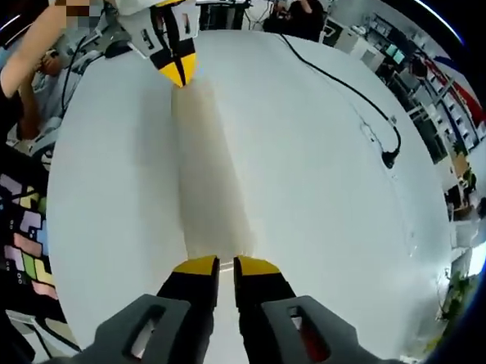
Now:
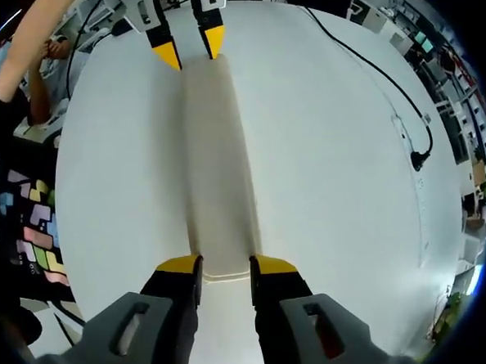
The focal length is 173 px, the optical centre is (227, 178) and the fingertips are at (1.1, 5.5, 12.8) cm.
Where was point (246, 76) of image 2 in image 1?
[228, 97]
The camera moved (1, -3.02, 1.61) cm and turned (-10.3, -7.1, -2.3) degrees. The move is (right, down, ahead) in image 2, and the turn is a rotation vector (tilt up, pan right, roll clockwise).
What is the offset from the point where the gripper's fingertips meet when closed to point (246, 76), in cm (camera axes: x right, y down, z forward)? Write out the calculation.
In image 1: (228, 97)
Lens distortion: too large to triangulate
Depth ≈ 19.4 cm
Right of the camera ≈ 2.5 cm
Down from the camera ≈ -13.1 cm
From the fingertips = (right, down, depth) - fingertips = (2.5, -13.1, 19.4) - (1.1, 5.5, 12.8) = (1.4, -18.6, 6.6) cm
Between the fingers? no
